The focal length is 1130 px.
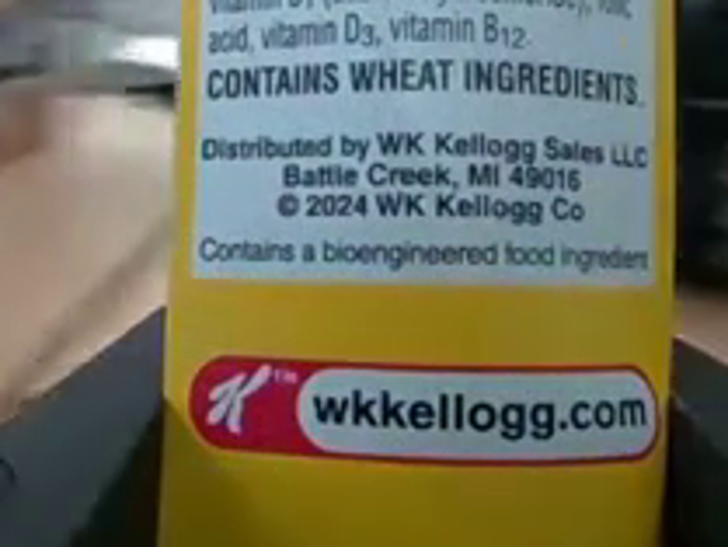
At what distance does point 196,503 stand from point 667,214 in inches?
1.59

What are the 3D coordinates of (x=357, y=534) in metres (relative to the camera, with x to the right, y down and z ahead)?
(-0.001, 0.018, 0.080)

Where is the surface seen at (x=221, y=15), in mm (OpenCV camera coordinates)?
(-11, -19, 81)

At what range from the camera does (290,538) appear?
8.0cm

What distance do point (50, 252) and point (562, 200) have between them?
0.244 m

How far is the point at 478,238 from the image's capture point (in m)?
0.080

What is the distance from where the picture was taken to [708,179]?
0.608m

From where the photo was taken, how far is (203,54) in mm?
81

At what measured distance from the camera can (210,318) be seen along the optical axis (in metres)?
0.081

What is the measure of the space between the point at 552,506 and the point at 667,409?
0.040 feet

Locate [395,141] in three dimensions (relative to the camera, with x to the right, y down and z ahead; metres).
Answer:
(0.002, -0.009, 0.079)

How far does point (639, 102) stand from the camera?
0.084m

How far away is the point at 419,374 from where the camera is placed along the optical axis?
0.263ft

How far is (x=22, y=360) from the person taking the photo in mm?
264

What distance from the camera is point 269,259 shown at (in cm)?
8.0

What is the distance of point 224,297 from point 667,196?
3.4 cm

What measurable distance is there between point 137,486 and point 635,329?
0.037 m
